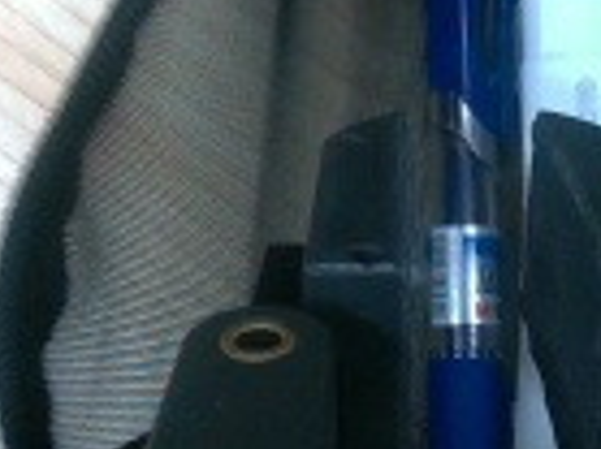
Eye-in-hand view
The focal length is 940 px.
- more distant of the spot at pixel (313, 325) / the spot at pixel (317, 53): The spot at pixel (317, 53).
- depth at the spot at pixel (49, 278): 16.4 cm.
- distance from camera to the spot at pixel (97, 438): 15.6 cm.
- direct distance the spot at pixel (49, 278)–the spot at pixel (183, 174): 2.8 cm.
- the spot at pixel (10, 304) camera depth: 16.3 cm.
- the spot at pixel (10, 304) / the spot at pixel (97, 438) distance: 2.7 cm.
